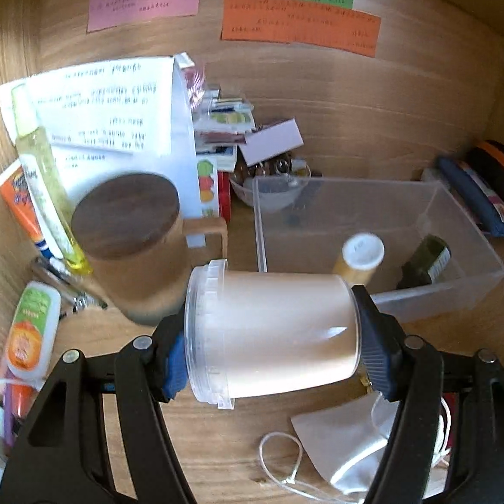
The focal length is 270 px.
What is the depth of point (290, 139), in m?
0.290
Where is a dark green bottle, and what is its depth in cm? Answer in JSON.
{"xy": [426, 261], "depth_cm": 24.7}
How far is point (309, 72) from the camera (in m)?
0.304
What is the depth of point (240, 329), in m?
0.087
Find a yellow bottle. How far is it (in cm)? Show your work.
Pixel: (359, 257)
Opposite edges: (342, 246), (376, 269)
Size in the image = √((376 − 342)² + (269 − 246)²) = 41 px
Real size ≈ 2.7 cm
Depth = focal length × real size / size in the image = 270 × 2.7 / 41 = 17.8 cm
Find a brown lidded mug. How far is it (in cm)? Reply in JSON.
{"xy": [138, 245], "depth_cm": 15.4}
